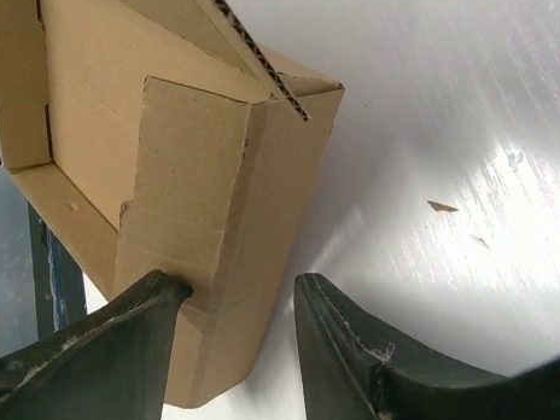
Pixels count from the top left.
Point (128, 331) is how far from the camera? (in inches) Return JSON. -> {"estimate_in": 3.5}
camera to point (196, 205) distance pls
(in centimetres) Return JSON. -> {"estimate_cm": 13.0}
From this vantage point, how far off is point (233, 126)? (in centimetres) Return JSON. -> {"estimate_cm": 11.6}
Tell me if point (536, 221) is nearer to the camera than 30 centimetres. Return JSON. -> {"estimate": true}
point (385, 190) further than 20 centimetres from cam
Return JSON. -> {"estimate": false}
